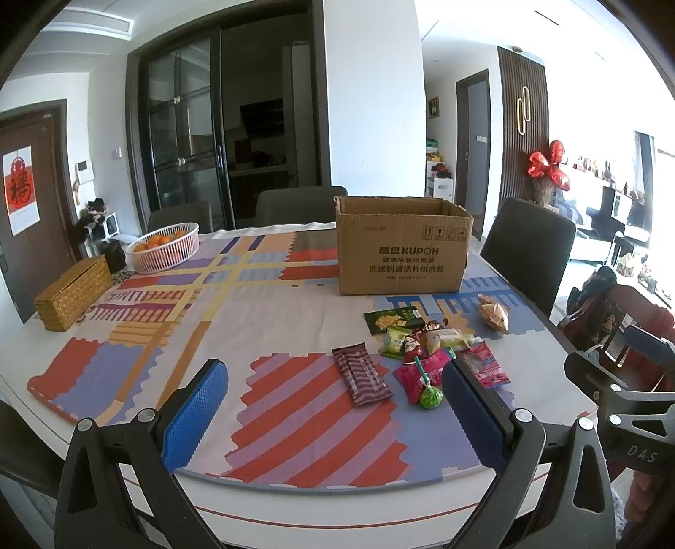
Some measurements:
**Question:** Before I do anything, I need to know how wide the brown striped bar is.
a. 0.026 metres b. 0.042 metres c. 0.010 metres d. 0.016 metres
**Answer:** b

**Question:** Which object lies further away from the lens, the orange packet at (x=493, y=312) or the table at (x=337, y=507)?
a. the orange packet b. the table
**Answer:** a

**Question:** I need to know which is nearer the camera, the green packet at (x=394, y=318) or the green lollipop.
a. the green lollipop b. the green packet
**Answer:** a

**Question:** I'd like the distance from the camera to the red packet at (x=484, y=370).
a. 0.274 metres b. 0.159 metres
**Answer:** a

